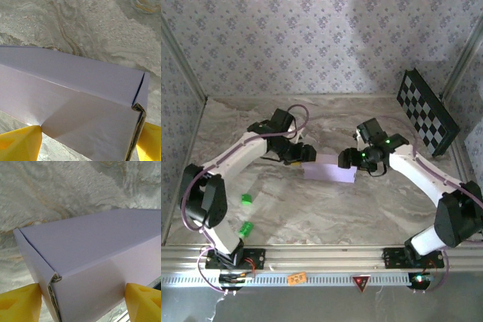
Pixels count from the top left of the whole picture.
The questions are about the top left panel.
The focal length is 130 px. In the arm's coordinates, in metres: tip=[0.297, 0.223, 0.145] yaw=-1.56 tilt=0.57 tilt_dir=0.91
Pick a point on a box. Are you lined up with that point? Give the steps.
Box: at (71, 96)
Going straight down, the gripper lands at: (86, 129)
Error right in the image ≈ 0.000 m
Error up in the image ≈ 0.027 m
Image right, in the arm's axes = (cos(yaw), sin(yaw)) = (cos(-1.56), sin(-1.56)) = (0.011, -1.000)
Image up, in the arm's axes = (-sin(yaw), cos(yaw)) = (1.000, 0.011)
Move = error right × image right + error up × image up = 0.000 × (0.011, -1.000) + 0.027 × (1.000, 0.011) = (0.027, 0.000) m
New position = tip + move = (0.297, 0.223) + (0.027, 0.000) = (0.324, 0.223) m
Length of the move = √(0.027² + 0.000²) = 0.027 m
Lined up (within 0.02 m)? 0.027 ≥ 0.02, so no
